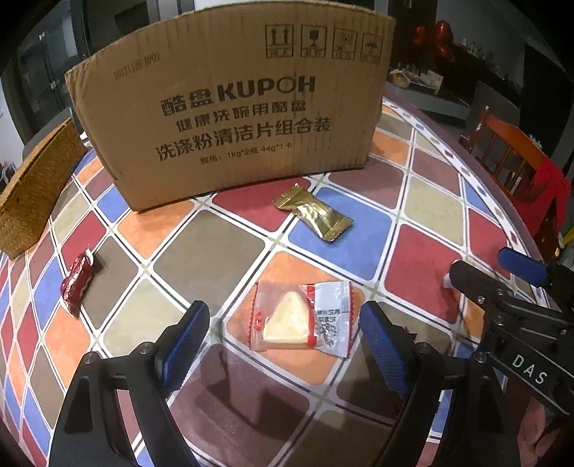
Which object, the spot at column 339, row 61 or the spot at column 347, row 114, has more distance to the camera? Use a full sentence.

Out of the spot at column 339, row 61 and the spot at column 347, row 114, the one further from the camera is the spot at column 347, row 114.

How far apart, point to point, are the cardboard box at column 230, row 119 and the chequered desk at column 222, row 259? Measure in cm. Use a full sentence.

The chequered desk at column 222, row 259 lies at a distance from the cardboard box at column 230, row 119 of about 10 centimeters.

Give me the depth of the chequered desk at column 222, row 259. Measure in cm. Use a full sentence.

From the viewpoint of this photo, the chequered desk at column 222, row 259 is 15 centimeters away.

